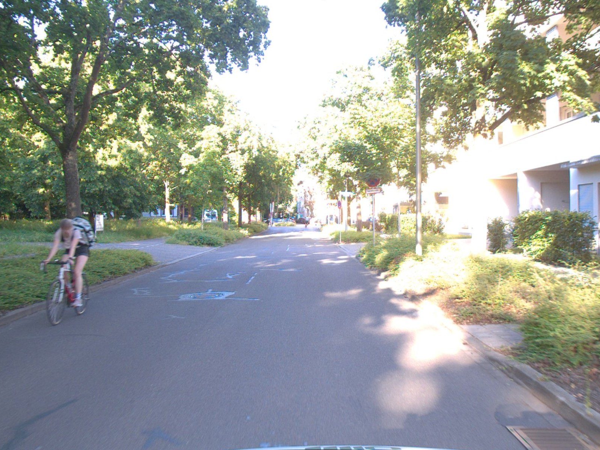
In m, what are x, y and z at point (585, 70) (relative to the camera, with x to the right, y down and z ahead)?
(6.09, -3.15, 12.69)

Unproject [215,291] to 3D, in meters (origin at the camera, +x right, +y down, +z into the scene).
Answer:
(-1.82, 1.37, 13.12)

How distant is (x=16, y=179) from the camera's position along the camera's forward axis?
132 feet

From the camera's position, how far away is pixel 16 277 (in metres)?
11.7

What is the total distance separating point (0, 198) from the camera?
122 ft

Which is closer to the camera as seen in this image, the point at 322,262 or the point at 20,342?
the point at 20,342

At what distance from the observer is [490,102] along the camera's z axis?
1386 cm

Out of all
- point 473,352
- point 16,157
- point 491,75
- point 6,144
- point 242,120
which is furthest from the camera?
point 242,120

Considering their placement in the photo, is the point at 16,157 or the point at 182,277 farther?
the point at 16,157

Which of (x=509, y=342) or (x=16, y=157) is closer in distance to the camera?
(x=509, y=342)

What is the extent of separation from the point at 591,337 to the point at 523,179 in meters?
27.4

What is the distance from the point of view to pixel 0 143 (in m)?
37.5

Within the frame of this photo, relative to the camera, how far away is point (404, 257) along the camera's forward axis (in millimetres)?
15305

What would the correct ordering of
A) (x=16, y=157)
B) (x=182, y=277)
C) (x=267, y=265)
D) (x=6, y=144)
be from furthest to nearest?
(x=16, y=157) > (x=6, y=144) > (x=267, y=265) > (x=182, y=277)

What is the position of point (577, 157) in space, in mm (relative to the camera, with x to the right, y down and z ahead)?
(11623, -2694, 24996)

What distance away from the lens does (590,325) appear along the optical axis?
246 inches

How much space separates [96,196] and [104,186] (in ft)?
3.67

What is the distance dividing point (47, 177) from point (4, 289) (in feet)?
84.6

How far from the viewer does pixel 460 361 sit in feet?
22.2

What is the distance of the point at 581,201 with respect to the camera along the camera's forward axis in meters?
24.8

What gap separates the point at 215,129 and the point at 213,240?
49.9 feet

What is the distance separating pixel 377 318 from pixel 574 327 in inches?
144

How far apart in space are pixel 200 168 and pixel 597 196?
82.4 feet
